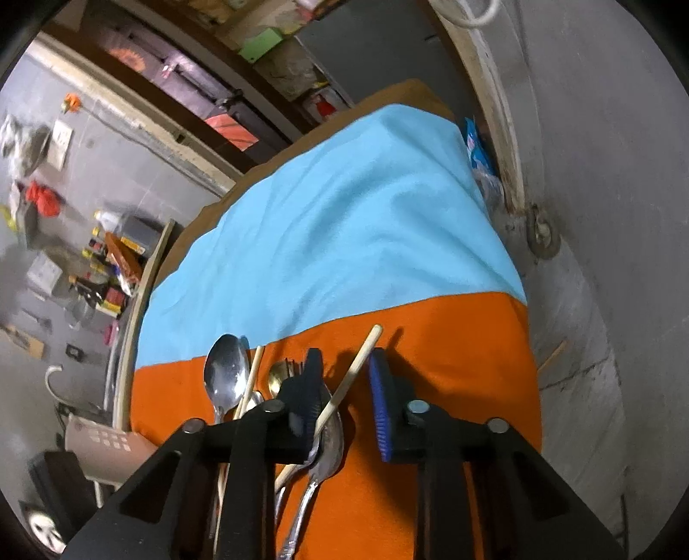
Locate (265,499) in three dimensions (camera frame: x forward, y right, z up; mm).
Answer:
(45, -18, -50)

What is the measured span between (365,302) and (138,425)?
1.318 feet

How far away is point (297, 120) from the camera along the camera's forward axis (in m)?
1.51

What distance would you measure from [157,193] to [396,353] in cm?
80.0

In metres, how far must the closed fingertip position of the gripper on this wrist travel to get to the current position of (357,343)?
0.01

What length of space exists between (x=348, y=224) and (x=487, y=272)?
0.277 ft

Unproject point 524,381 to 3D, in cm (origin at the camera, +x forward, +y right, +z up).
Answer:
(10.0, 8.9, -4.6)

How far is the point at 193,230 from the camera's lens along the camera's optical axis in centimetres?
33.3

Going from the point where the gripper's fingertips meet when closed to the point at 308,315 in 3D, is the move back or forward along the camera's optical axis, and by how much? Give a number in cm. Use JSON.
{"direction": "forward", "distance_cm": 2.7}

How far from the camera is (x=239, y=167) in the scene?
67.3cm

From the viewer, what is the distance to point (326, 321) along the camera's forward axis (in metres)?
0.15

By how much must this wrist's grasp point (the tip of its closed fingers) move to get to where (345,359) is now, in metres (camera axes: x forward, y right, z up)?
(0.004, 0.001, -0.001)

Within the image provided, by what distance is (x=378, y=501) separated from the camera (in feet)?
0.30

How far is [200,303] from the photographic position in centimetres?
23.5

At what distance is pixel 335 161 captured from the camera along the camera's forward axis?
0.17 meters

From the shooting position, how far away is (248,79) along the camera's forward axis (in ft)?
3.88

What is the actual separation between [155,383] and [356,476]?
291 millimetres

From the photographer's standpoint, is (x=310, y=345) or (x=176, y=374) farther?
(x=176, y=374)

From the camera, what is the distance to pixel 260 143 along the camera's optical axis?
1149 mm

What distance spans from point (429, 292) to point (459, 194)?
2.41 inches

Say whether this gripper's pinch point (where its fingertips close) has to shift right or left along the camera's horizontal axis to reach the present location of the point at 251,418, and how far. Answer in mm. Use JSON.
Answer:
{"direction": "left", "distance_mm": 30}

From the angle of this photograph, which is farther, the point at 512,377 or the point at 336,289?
the point at 336,289

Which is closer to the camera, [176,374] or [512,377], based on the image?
[512,377]

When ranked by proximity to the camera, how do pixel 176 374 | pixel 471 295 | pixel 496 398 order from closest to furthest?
pixel 496 398, pixel 471 295, pixel 176 374

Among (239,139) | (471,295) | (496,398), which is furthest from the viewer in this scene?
(239,139)

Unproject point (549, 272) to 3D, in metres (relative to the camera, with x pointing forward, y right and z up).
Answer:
(0.665, 0.677, 0.048)

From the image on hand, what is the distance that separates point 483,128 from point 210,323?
86.7 centimetres
